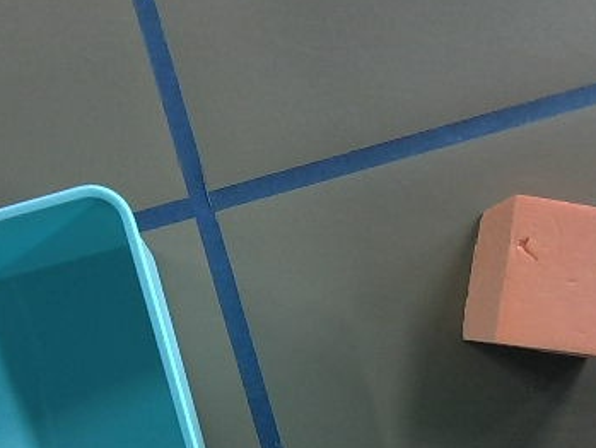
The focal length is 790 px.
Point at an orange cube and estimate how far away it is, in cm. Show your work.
Location: (562, 272)
Endpoints: (552, 350), (574, 203)
Size in pixels = √((574 - 552)² + (350 - 203)²) = 149 px
Real size ≈ 6.0 cm
Distance from the camera = focal length · real size / size in pixels = 790 · 6.0 / 149 = 31.8 cm
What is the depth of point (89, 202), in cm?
27.7
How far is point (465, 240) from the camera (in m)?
0.378
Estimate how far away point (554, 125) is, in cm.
37.8
